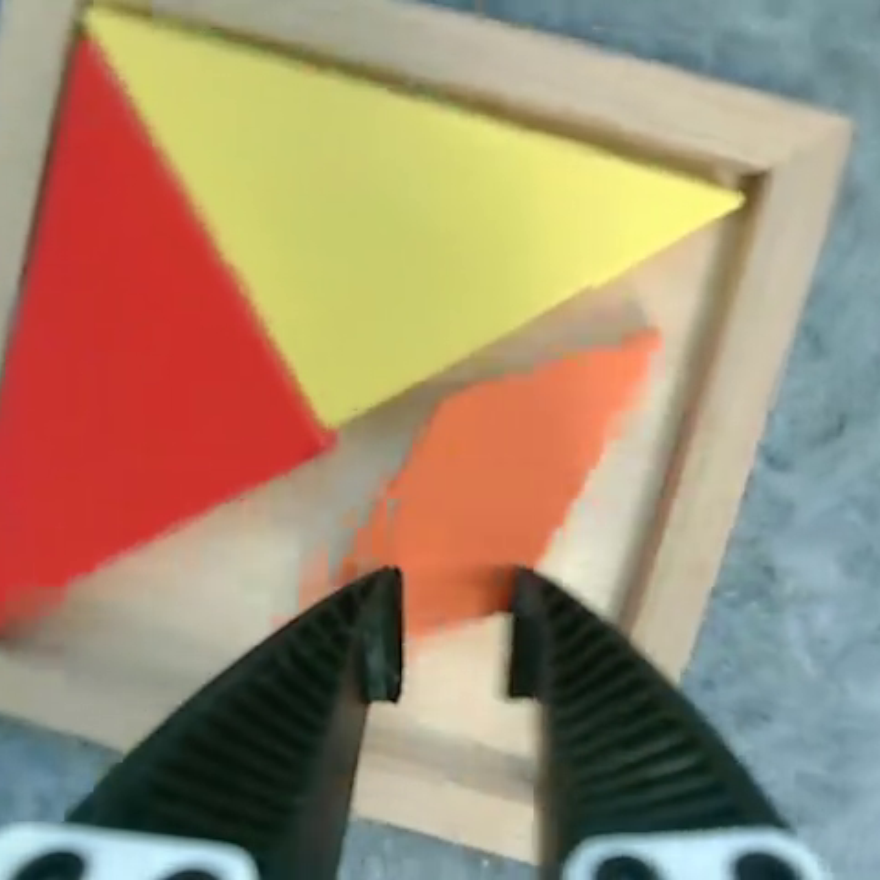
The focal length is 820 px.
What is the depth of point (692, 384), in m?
0.125
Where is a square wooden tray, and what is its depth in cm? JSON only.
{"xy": [105, 668], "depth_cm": 13.2}
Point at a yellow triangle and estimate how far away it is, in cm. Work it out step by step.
Pixel: (395, 230)
Edge pixels: (320, 418), (415, 98)
Apparent span = √((415 - 320)² + (418 - 98)²) = 334 px
True span ≈ 4.7 cm
Distance = focal length × true span / apparent span = 820 × 4.7 / 334 = 11.5 cm
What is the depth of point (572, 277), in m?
0.117
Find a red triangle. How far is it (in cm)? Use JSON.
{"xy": [149, 402], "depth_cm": 12.1}
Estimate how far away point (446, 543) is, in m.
0.127
